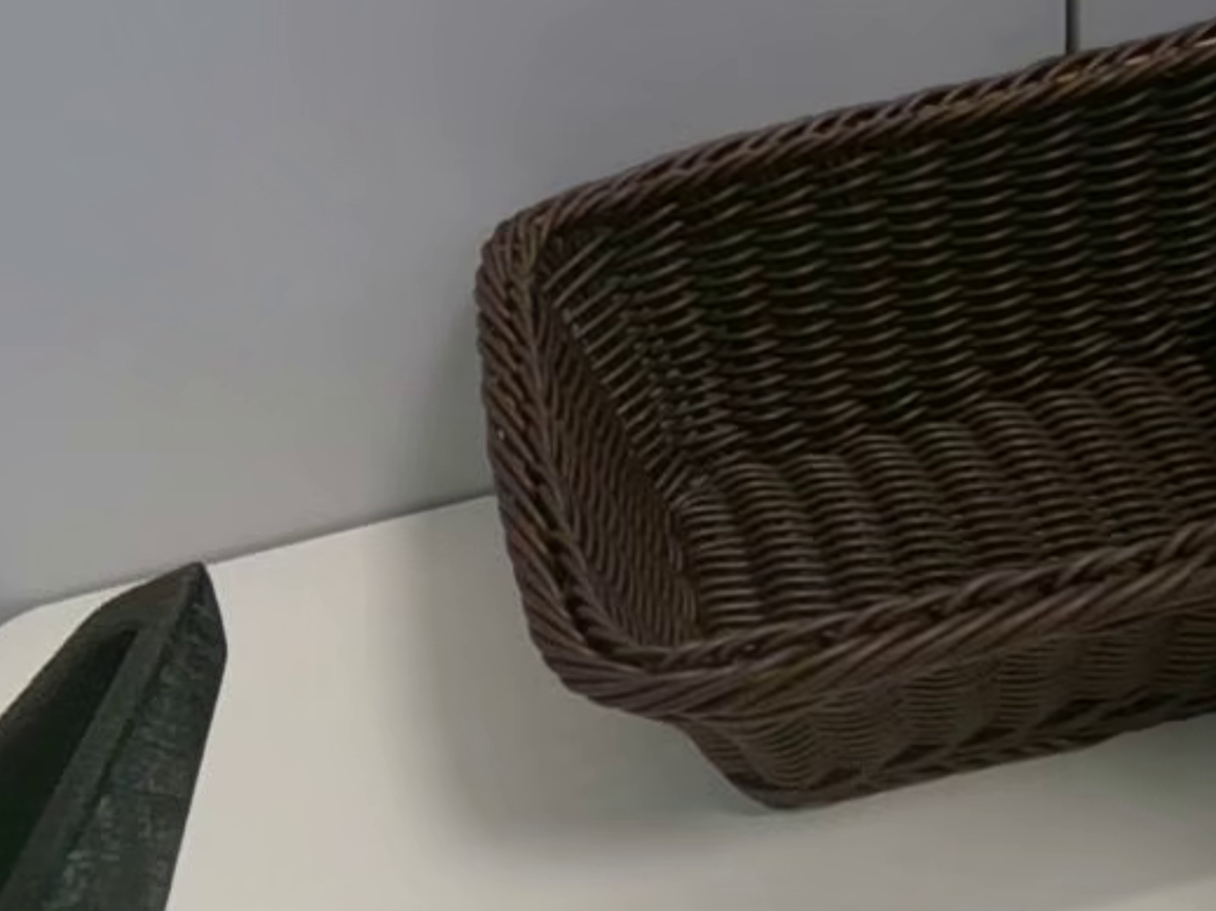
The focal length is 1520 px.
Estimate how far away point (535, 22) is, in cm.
40.8
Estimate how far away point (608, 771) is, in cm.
43.2
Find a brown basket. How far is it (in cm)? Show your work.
Location: (928, 542)
Edge pixels: (1050, 62), (1210, 710)
Span in the image = √((1210 − 1050)² + (710 − 62)²) = 667 px
Real span ≈ 18.9 cm
Distance = focal length × real span / span in the image = 1520 × 18.9 / 667 = 43.1 cm
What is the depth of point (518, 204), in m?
0.447
